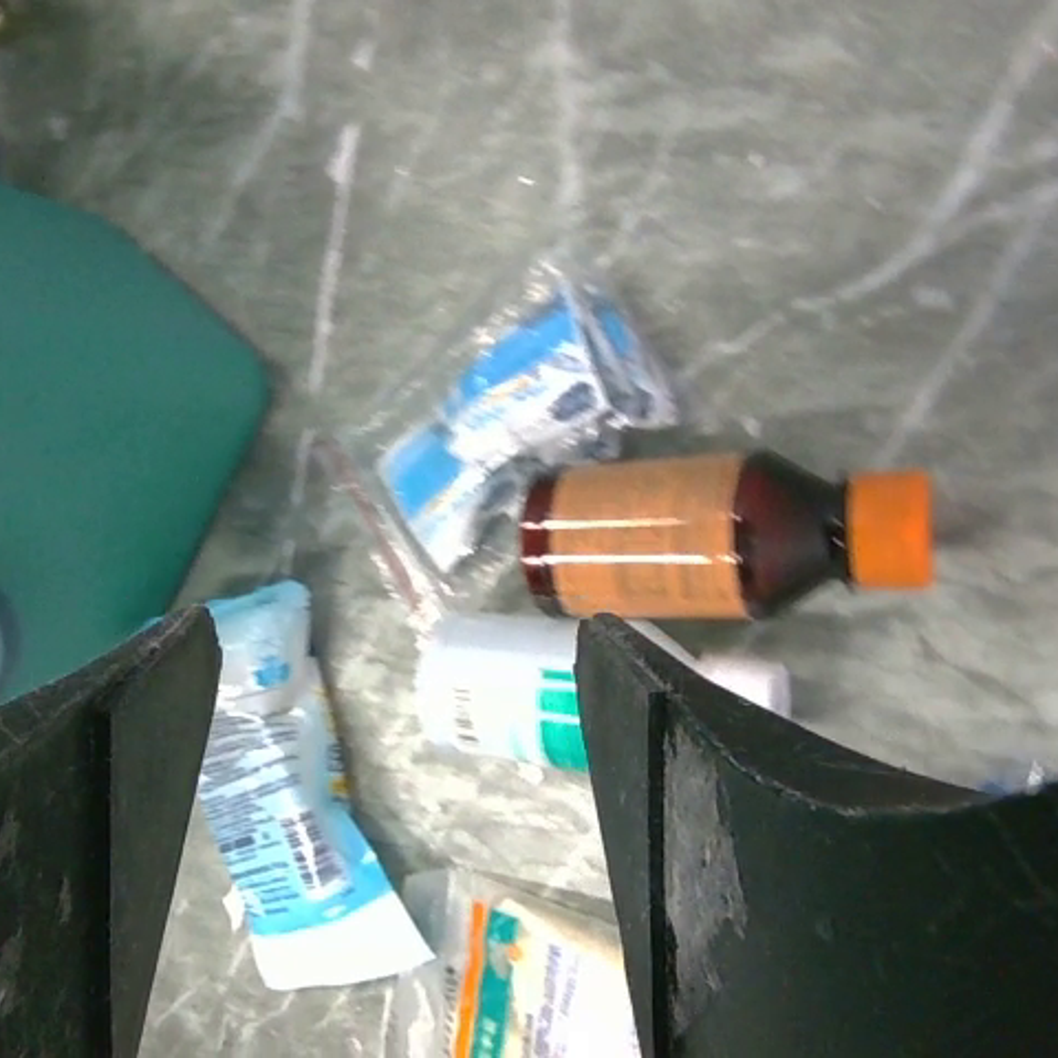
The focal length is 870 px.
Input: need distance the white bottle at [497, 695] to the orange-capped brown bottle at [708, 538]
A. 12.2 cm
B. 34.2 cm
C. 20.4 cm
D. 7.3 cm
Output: D.
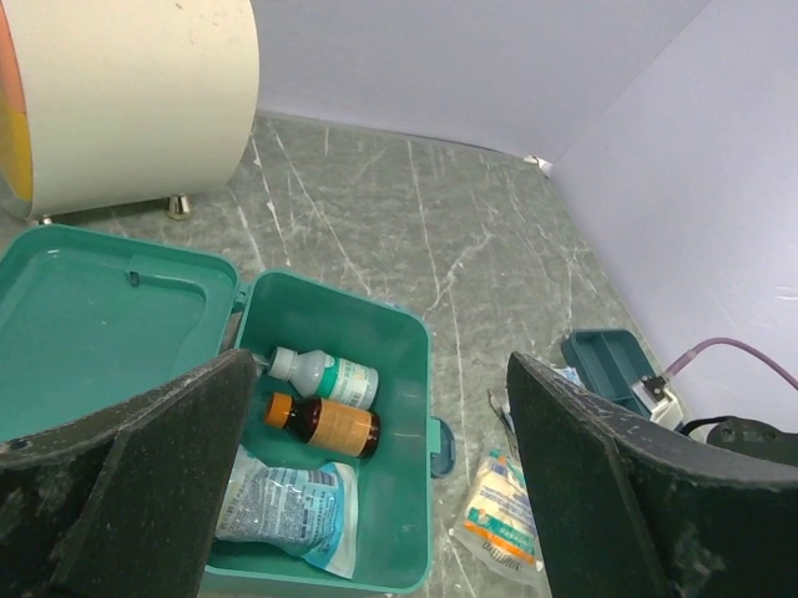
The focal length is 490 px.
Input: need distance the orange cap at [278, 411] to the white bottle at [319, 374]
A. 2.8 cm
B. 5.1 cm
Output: B.
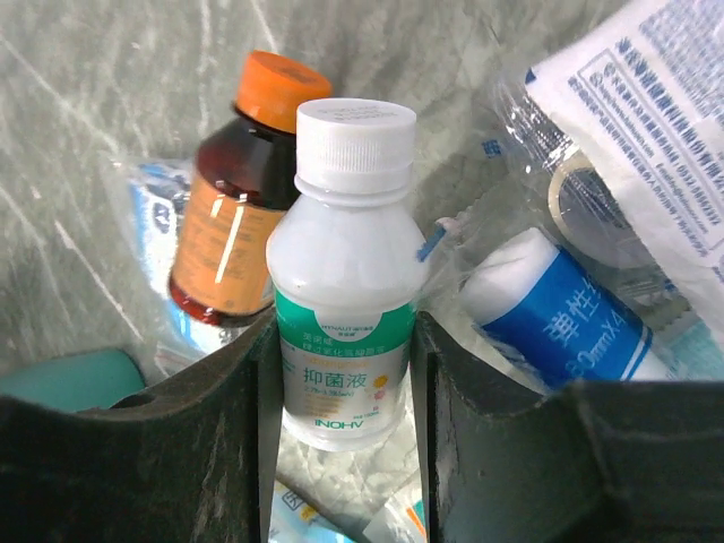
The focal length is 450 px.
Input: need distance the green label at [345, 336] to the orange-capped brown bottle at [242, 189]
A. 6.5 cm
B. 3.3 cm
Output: A.
